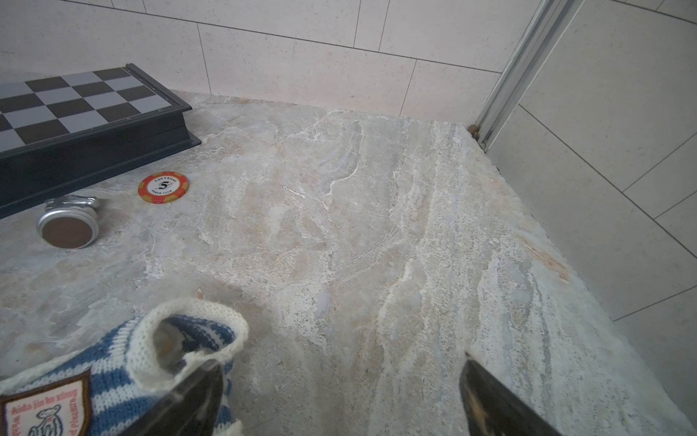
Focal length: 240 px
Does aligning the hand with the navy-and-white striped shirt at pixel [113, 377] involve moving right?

no

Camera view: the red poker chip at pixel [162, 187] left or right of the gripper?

left

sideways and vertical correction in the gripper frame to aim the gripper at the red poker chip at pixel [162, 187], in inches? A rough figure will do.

left by 6, up by 1

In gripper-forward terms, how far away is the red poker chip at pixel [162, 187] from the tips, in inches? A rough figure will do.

6

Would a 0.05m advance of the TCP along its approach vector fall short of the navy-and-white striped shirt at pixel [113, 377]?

no

